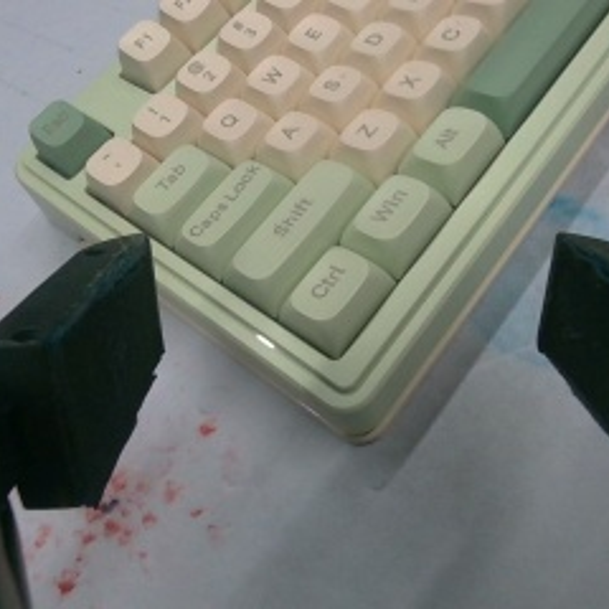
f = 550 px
Query: in the photo, does the keyboard at x=331, y=143 have to go down or up to get to the Ctrl key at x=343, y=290?
Result: down
Query: If the gripper fingers can only open to 2 inches, is the Ctrl key too wide to fit between them? True or false?
Result: false
